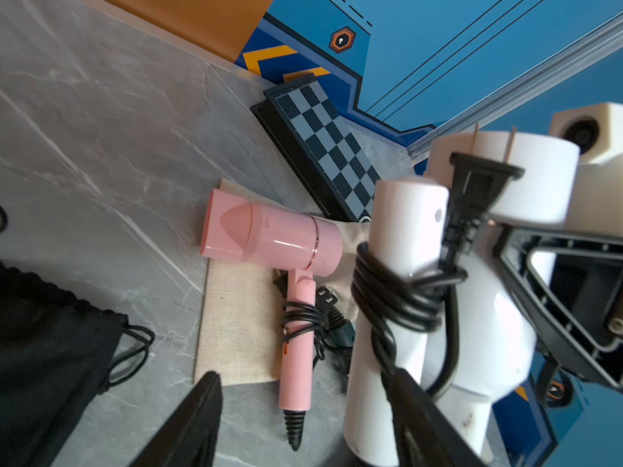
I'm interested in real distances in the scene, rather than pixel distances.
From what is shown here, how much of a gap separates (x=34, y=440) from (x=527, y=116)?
92.8cm

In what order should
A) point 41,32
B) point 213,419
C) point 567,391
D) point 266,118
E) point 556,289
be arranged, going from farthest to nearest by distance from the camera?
point 567,391 → point 266,118 → point 41,32 → point 556,289 → point 213,419

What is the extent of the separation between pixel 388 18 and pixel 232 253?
1.425 feet

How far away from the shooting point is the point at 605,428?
0.581 m

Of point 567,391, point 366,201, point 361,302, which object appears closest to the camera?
point 361,302

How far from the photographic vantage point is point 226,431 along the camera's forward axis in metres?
0.273

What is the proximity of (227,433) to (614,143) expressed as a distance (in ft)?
1.146

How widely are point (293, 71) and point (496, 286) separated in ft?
1.638

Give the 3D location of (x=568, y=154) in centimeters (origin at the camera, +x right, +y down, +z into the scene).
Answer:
(11.2, -3.3, 12.7)

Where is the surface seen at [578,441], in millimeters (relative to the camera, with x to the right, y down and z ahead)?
(543, 395, 608)

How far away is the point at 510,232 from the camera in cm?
12.2

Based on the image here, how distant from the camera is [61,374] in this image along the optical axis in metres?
0.189

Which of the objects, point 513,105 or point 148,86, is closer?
point 148,86

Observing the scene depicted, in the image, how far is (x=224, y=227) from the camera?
0.960 ft

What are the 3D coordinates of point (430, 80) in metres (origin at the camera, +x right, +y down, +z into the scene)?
(0.258, -0.311, 0.615)

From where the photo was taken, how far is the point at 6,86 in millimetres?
239

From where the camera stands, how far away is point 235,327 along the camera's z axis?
301 mm

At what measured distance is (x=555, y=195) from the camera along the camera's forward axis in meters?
0.127

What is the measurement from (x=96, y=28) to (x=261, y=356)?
0.383 m

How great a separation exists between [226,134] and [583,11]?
0.682m

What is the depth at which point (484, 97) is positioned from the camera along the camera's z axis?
0.703 metres

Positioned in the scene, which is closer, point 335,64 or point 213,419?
point 213,419

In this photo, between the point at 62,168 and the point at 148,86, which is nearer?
the point at 62,168
